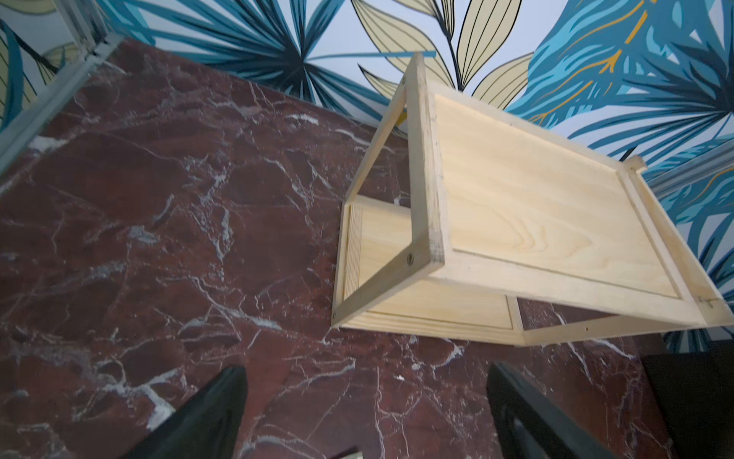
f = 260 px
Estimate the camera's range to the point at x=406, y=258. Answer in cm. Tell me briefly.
The z-distance from the camera to the point at x=406, y=258 is 15.7 cm.
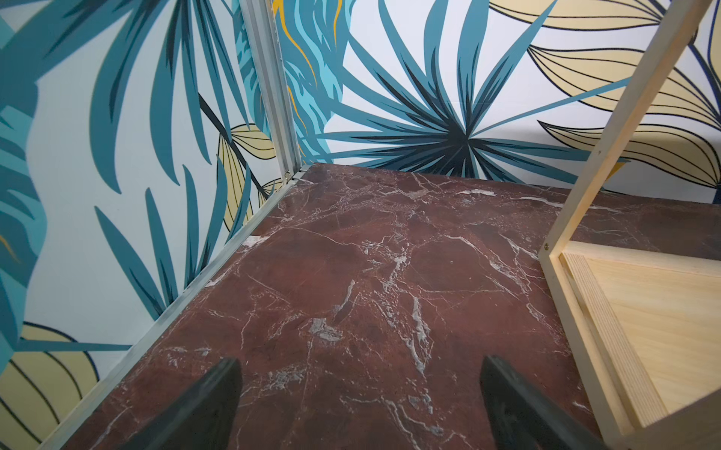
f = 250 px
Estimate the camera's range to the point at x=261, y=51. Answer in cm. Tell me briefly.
The z-distance from the camera to the point at x=261, y=51 is 38.2 cm.
